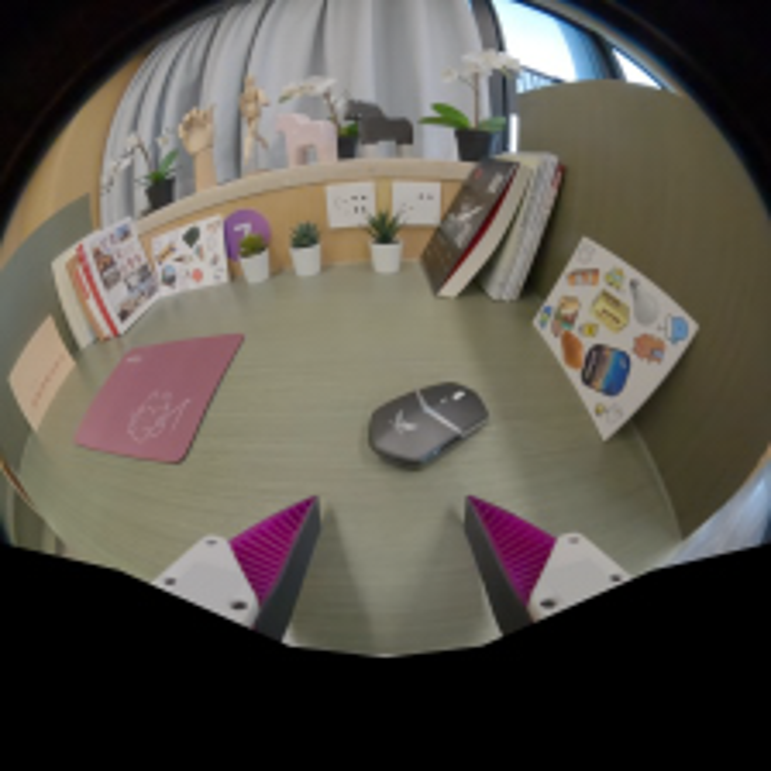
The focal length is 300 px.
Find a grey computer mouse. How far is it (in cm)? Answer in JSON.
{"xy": [414, 428], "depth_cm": 21.9}
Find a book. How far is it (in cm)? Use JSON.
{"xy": [487, 204], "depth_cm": 35.2}
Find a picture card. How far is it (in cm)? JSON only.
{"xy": [607, 328], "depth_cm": 24.9}
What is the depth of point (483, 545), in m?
0.111
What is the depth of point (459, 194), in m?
0.457
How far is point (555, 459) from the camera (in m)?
0.221
